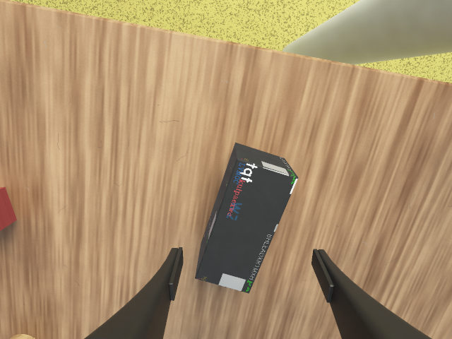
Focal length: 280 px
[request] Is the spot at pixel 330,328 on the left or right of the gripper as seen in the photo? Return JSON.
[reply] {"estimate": "right"}
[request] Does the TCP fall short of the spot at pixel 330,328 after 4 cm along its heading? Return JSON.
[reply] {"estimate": true}
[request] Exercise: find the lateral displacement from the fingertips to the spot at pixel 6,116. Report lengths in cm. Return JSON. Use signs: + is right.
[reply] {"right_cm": -16.9}
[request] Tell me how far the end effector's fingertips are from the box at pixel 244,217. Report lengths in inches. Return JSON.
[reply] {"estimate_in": 1.0}
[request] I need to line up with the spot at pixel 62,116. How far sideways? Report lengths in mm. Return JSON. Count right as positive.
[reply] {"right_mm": -129}
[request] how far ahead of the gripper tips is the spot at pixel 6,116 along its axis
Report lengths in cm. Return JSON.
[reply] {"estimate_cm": 7.0}
